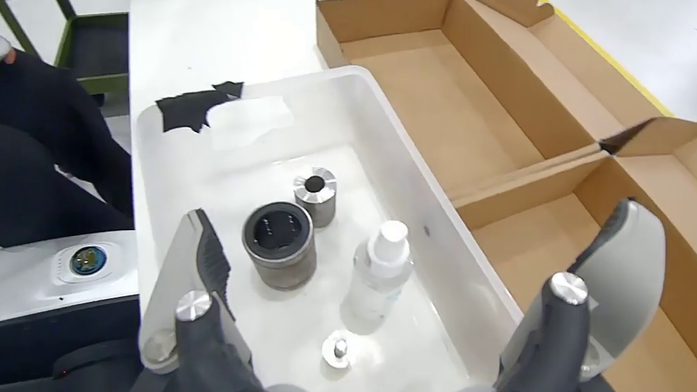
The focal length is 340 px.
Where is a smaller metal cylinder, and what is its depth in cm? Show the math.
Position in the image: (315, 197)
Endpoints: (315, 169), (315, 226)
Span in the image = 226 - 169 = 57 px
Real span ≈ 5.4 cm
Distance = focal length * real span / span in the image = 340 * 5.4 / 57 = 32.2 cm
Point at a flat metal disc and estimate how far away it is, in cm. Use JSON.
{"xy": [337, 350], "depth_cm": 23.4}
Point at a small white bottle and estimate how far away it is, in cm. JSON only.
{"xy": [379, 274], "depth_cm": 21.0}
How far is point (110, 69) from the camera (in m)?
1.025
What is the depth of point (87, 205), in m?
0.552
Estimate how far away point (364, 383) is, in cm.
26.8
